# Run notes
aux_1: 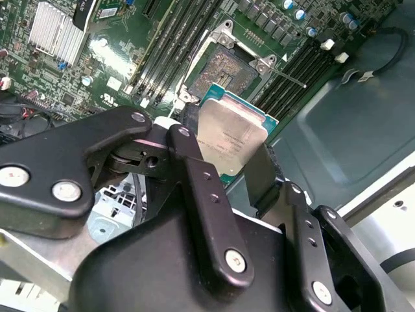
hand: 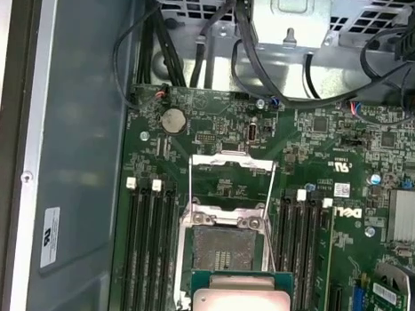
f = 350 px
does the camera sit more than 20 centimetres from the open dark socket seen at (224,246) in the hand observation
yep

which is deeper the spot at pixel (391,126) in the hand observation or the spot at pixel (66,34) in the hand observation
spot at pixel (391,126) in the hand observation

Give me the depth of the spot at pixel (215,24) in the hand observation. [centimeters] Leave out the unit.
31.5

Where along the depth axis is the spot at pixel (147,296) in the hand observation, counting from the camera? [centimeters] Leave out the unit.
28.4

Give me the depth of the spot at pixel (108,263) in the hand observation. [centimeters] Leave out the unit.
28.5

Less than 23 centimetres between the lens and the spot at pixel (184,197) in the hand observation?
nope

